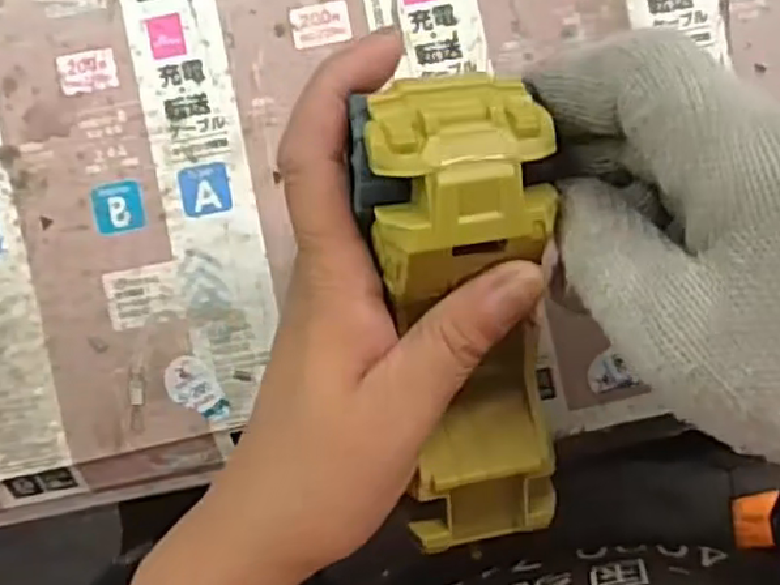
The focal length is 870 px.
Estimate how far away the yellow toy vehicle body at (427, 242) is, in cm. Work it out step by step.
Endpoints: (454, 76), (454, 550)
Real size ≈ 15.6 cm
Size in the image = 550 − 76 = 474 px
Distance from the camera = focal length × real size ÷ size in the image = 870 × 15.6 ÷ 474 = 28.6 cm
